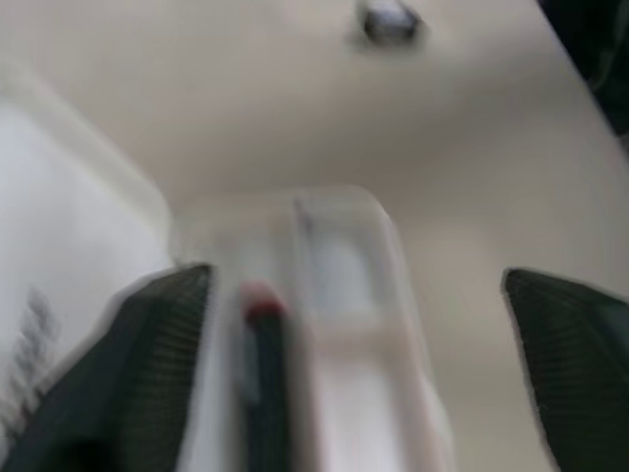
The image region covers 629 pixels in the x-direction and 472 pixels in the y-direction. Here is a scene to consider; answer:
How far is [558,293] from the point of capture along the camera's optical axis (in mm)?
83

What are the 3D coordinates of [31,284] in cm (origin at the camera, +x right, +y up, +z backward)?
(-6.5, -1.1, -12.1)

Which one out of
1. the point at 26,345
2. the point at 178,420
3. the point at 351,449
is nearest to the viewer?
the point at 178,420

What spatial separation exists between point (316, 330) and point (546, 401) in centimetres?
11.6

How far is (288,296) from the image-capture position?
20.3 centimetres

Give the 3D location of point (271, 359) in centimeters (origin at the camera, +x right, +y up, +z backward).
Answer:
(-1.5, -4.3, -18.5)

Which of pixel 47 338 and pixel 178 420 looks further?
pixel 47 338

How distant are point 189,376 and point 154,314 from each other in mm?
14

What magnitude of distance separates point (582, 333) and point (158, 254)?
0.458 ft

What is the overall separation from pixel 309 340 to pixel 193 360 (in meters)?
0.107

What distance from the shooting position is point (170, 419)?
7.4 centimetres

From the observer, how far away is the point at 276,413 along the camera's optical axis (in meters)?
0.173

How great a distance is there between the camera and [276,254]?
0.215 m

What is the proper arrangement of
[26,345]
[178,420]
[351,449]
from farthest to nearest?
[351,449]
[26,345]
[178,420]

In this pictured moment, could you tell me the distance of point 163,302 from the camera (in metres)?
0.079

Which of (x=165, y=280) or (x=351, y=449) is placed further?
(x=351, y=449)

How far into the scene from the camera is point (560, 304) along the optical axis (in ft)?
0.263

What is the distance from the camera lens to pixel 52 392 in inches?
2.51

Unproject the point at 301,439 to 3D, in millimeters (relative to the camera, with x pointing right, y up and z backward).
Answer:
(-4, -65, -168)

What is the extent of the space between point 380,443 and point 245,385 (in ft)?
0.160

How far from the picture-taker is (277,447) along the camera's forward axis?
16.6 centimetres
